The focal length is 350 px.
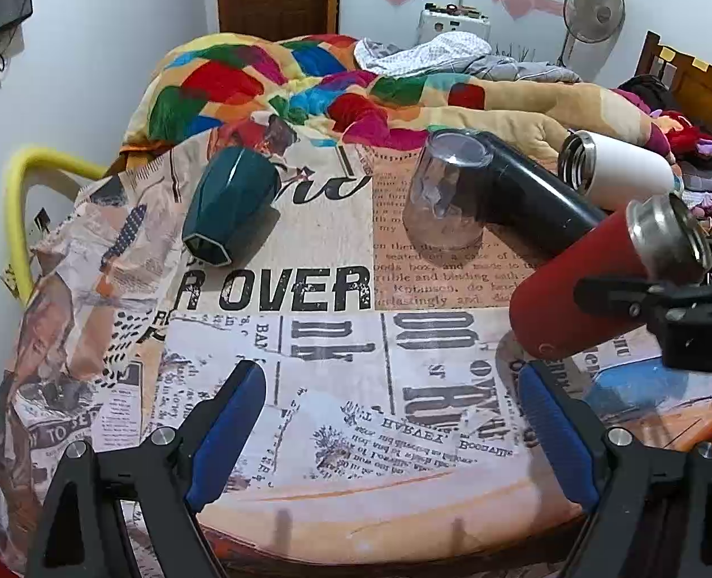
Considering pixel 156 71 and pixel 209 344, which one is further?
pixel 156 71

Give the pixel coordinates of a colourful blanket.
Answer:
(300, 83)

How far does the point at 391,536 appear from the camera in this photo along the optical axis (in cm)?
16.2

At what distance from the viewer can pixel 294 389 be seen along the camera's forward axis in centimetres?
22.1

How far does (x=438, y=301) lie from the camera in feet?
0.84

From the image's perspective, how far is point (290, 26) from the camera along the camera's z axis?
2058 mm

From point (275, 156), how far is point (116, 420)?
38.0 cm

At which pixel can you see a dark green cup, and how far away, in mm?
(226, 201), 254 mm

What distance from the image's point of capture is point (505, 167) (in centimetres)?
27.4

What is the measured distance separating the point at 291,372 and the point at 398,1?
2.13 metres

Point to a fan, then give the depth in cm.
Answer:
(595,8), 96.1 cm

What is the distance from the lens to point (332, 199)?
0.33 m

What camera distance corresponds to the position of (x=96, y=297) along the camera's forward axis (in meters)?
0.35

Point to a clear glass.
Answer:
[447, 195]

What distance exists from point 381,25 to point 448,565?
2242 millimetres

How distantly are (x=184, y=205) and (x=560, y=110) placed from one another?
2.483ft

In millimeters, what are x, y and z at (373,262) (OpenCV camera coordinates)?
(14, -21, 281)

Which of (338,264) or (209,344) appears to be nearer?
(209,344)

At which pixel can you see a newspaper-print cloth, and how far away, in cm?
(334, 359), 23.3 cm

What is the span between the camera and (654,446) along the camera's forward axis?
0.17m

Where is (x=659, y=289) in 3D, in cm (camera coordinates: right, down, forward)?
(11.6, 0.2, 9.7)

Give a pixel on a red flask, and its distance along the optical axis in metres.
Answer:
(568, 295), 0.151 metres

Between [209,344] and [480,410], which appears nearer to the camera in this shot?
[480,410]
